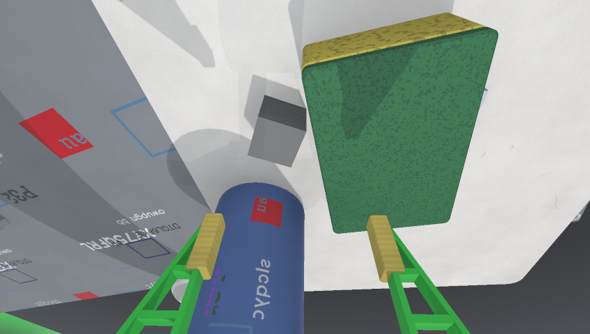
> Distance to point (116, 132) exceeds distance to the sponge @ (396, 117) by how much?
About 60 millimetres.
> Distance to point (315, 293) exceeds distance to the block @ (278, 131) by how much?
About 2263 millimetres.
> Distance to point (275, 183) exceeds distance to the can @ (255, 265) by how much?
About 57 millimetres.
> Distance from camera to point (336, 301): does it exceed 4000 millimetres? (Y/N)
N.
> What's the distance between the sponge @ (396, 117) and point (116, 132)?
About 179 millimetres.
